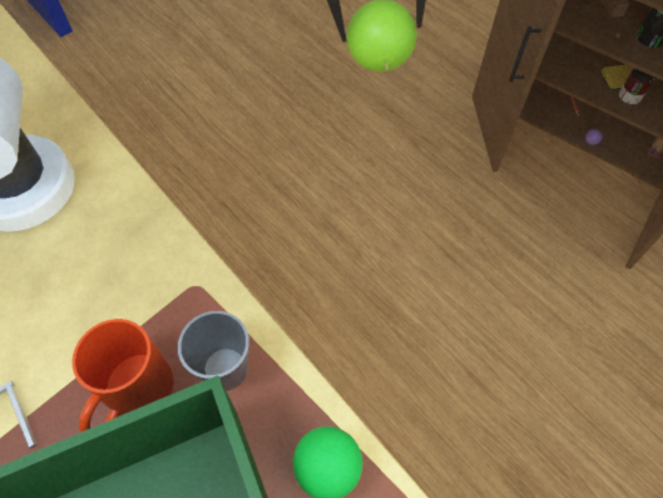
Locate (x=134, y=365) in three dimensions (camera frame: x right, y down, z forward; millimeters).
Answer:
(-215, 127, 648)

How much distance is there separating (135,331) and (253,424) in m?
0.155

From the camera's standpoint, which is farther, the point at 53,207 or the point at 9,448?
the point at 53,207

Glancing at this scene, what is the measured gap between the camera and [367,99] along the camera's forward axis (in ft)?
6.383

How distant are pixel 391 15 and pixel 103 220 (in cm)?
42.9

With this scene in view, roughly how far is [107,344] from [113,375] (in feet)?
0.183

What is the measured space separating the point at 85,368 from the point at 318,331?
98.9 cm

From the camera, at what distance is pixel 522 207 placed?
68.33 inches

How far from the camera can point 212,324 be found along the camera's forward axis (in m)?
0.614

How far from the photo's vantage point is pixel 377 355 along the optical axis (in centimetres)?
151.0

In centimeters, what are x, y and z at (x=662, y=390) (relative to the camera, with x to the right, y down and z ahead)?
(81.0, 34.6, 146.9)

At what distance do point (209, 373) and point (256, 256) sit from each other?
40.01 inches

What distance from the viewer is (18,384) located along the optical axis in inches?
25.26

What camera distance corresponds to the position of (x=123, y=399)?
1.843ft

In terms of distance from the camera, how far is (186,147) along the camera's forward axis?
1.844 metres

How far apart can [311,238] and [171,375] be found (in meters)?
1.065

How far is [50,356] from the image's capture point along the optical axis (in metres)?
0.657

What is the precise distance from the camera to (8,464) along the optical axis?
1.594ft

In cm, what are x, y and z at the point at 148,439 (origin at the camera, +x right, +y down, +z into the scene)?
(-17.1, 17.8, 55.7)
